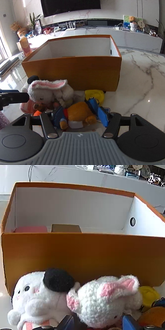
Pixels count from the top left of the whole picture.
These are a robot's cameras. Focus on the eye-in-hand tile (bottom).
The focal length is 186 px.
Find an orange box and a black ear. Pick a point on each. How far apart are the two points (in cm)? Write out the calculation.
Orange box: at (91, 255), depth ≈ 26.0 cm
Black ear: at (58, 280), depth ≈ 20.5 cm
Difference across the image ≈ 4.8 cm
Depth difference = 26.0 − 20.5 = 5.5 cm
Total distance = √(difference across the image² + depth difference²) = √(4.8² + 5.5²) = 7.3 cm
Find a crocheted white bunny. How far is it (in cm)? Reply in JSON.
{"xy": [103, 302], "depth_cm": 18.2}
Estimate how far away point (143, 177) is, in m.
1.798
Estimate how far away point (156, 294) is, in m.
0.326
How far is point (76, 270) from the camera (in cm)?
27.2
